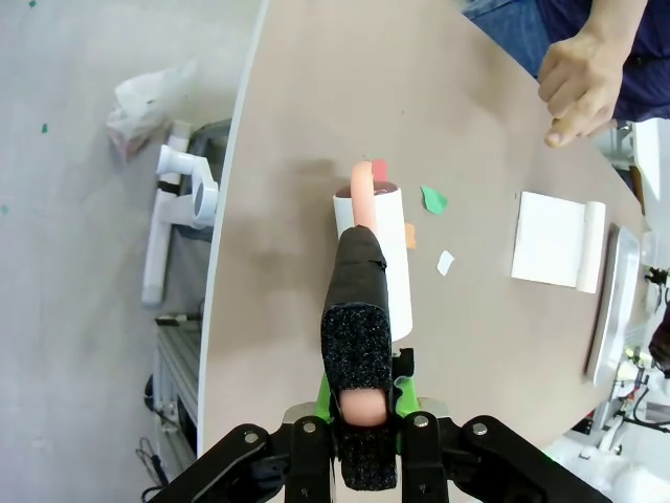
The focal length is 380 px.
- In this picture, how far from the camera is the point at (394, 15)? Tell me briefly.
- The point at (394, 15) is at a depth of 27.6cm.
- In this picture, how far from the camera is the point at (321, 449)? Tell me briefly.
- The point at (321, 449) is at a depth of 9.0cm.
- In this picture, how far from the camera is the point at (59, 383)? Tell me briefly.
- The point at (59, 383) is at a depth of 82.7cm.
- In this picture, how far from the camera is the point at (318, 241)? Tell me briefly.
- The point at (318, 241) is at a depth of 26.2cm.
